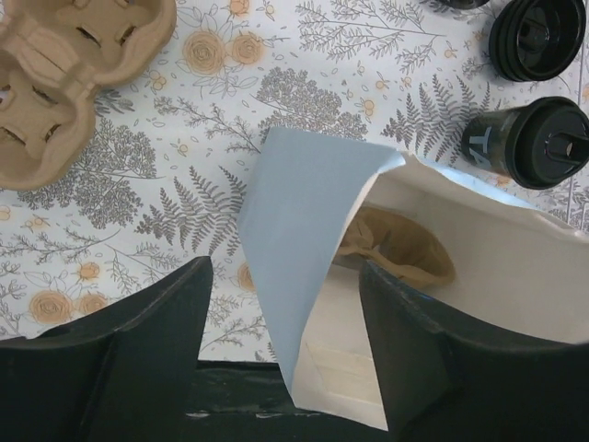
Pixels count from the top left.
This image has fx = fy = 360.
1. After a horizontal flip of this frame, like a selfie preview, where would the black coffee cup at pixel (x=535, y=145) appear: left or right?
left
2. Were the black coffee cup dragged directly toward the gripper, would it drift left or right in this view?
left
